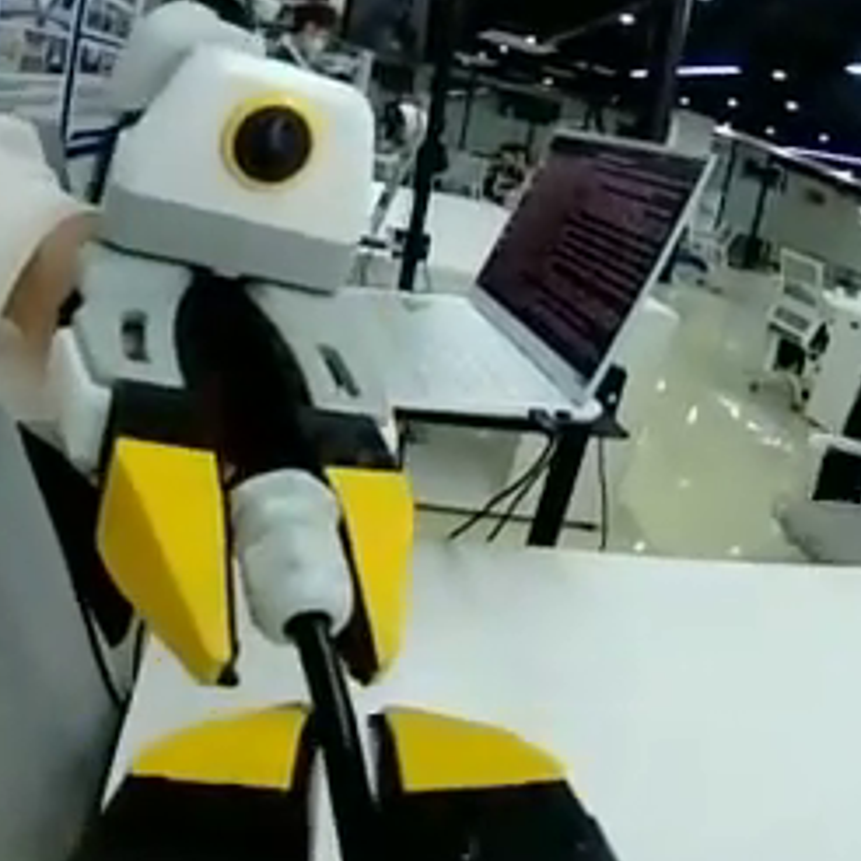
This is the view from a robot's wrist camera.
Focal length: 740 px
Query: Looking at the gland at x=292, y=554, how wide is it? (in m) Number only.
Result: 0.021
